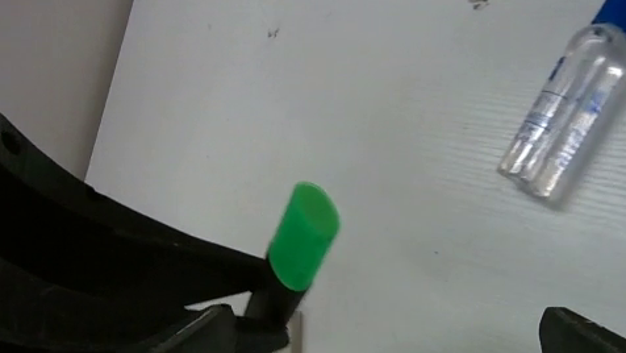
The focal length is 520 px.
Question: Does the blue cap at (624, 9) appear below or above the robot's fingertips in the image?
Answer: Above.

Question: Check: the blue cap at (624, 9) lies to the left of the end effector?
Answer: no

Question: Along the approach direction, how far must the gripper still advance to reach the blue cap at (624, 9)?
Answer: About 17.5 centimetres.

